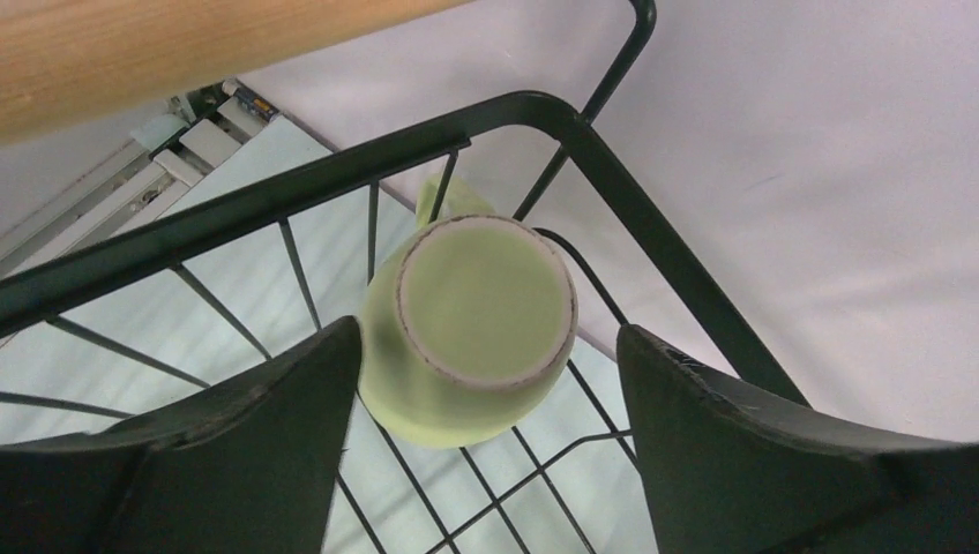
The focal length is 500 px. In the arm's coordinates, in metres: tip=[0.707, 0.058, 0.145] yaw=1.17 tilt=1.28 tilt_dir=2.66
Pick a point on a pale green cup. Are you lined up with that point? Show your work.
Pale green cup: pixel (470, 306)
Where the gripper would land if it went straight down: (487, 338)
Offset right in the picture ≈ -0.008 m
Offset up in the picture ≈ 0.006 m
Picture right, in the arm's axes = (cos(yaw), sin(yaw)) = (cos(1.17), sin(1.17)) = (0.390, 0.921)
Picture up, in the arm's axes = (-sin(yaw), cos(yaw)) = (-0.921, 0.390)
Move = offset right × picture right + offset up × picture up = -0.008 × (0.390, 0.921) + 0.006 × (-0.921, 0.390) = (-0.009, -0.005) m
New position = tip + move = (0.707, 0.058) + (-0.009, -0.005) = (0.698, 0.053) m
Length of the move = √((-0.009)² + (-0.005)²) = 0.010 m
Lined up (within 0.02 m)? 0.010 < 0.02, so yes
